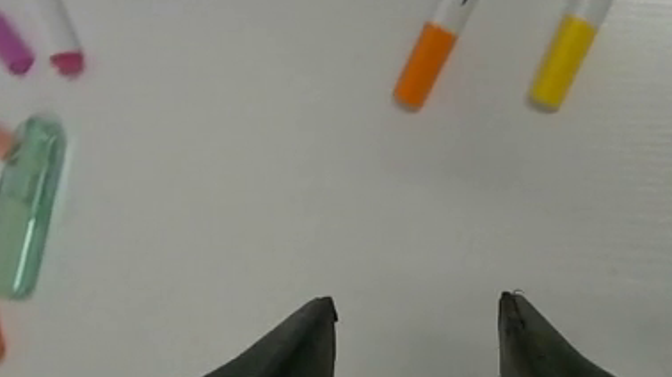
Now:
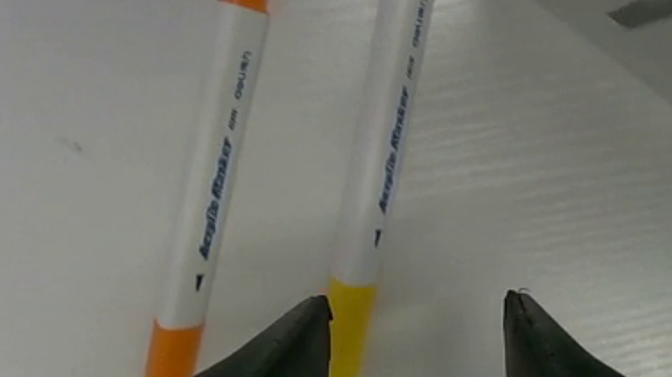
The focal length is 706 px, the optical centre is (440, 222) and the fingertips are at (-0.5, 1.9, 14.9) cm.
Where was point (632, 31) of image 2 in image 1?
out of view
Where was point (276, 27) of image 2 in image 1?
out of view
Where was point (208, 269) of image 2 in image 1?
out of view
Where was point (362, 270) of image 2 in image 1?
[588, 13]
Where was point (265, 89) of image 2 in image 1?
out of view
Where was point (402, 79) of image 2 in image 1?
out of view
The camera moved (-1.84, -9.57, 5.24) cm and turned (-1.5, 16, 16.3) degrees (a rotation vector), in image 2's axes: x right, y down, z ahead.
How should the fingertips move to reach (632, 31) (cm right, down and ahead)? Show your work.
In image 1: out of view, so can't triangulate
Depth by eye ≈ 14.9 cm
Right of the camera = (x − centre x) × depth / focal length = (632 − 440) × 14.9 / 706 = 4.1 cm
Down from the camera = (y − centre y) × depth / focal length = (31 − 222) × 14.9 / 706 = -4.0 cm
Offset = (right, down, depth) − fingertips = (4.1, -4.0, 14.9) − (-0.5, 1.9, 14.9) = (4.6, -5.9, 0.0) cm
Between the fingers? no
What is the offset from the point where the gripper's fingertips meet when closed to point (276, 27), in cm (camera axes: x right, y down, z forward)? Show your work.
In image 1: out of view, so can't triangulate
Depth by eye ≈ 18.6 cm
Right of the camera = (x − centre x) × depth / focal length = (276 − 440) × 18.6 / 706 = -4.3 cm
Down from the camera = (y − centre y) × depth / focal length = (27 − 222) × 18.6 / 706 = -5.1 cm
Offset = (right, down, depth) − fingertips = (-4.3, -5.1, 18.6) − (-0.5, 1.9, 14.9) = (-3.8, -7.0, 3.7) cm
Between the fingers? no
